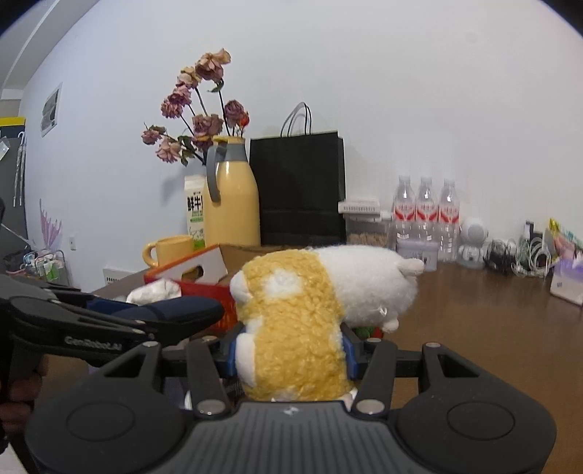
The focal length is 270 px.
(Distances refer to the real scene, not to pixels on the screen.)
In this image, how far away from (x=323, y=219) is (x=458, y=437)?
2.087 feet

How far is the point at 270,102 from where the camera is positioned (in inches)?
28.79

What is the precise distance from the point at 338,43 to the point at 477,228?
668mm

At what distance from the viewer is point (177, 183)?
2.986 feet

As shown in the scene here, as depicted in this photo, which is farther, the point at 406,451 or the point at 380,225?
the point at 380,225

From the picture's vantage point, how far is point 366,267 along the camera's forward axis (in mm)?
143

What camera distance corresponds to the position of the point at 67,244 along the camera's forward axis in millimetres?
1317

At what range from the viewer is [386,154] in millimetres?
671

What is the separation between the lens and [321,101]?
0.69 metres

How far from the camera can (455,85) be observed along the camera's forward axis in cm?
54.1

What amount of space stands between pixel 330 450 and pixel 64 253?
80.59 inches

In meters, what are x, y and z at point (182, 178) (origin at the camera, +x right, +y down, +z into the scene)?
(-0.399, -0.311, 0.899)

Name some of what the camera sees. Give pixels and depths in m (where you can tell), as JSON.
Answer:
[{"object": "case", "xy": [227, 301]}, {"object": "brown table", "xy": [473, 310], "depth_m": 0.367}, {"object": "box", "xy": [204, 265], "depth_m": 0.495}]

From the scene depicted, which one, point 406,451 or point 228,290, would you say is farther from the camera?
point 228,290

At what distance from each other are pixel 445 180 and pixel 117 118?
4.442ft

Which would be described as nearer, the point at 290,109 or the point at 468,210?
the point at 468,210

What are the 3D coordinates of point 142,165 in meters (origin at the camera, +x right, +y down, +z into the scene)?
(-0.622, -0.405, 0.949)

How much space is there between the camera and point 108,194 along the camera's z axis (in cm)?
106.0
